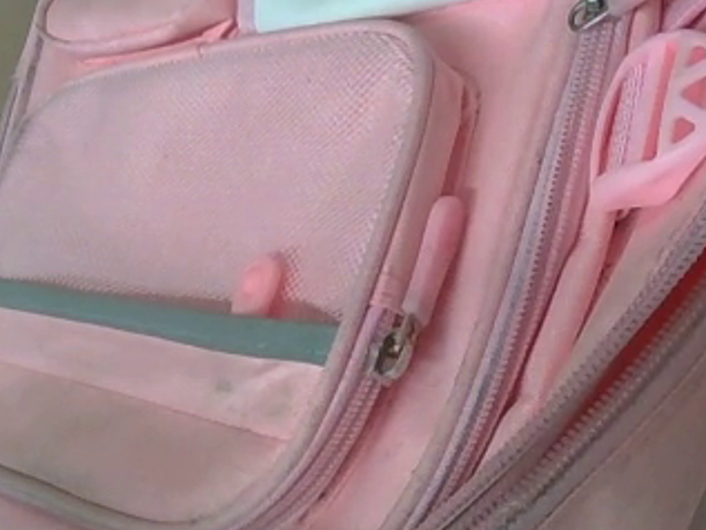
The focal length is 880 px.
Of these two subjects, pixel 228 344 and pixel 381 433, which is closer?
pixel 381 433

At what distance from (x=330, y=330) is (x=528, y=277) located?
48mm

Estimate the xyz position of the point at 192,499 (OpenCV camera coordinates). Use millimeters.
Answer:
(-37, 55, 208)

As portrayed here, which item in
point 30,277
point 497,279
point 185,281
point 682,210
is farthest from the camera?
point 30,277

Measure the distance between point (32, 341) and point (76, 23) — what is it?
0.446 ft

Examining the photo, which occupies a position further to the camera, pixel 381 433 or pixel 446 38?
pixel 446 38

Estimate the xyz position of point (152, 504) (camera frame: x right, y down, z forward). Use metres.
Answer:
(-0.048, 0.058, 0.217)

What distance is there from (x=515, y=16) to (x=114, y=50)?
0.581 feet

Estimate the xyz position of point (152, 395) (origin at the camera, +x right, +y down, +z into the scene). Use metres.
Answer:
(-0.052, 0.034, 0.235)

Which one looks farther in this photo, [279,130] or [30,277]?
[30,277]

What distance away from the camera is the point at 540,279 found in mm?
178

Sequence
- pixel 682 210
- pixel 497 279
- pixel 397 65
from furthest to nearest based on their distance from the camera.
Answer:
pixel 397 65, pixel 497 279, pixel 682 210

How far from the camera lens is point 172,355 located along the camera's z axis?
23.5 cm

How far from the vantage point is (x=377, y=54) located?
0.220 m

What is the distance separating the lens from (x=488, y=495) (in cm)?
14.7

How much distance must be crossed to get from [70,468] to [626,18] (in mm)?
183

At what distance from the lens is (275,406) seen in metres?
0.198

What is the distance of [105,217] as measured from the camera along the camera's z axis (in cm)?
29.0

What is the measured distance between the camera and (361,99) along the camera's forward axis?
0.714ft

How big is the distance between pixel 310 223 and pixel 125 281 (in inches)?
3.09

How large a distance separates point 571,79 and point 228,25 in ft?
0.477

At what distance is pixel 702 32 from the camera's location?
0.151 metres

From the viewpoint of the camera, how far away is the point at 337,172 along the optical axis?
8.45 inches
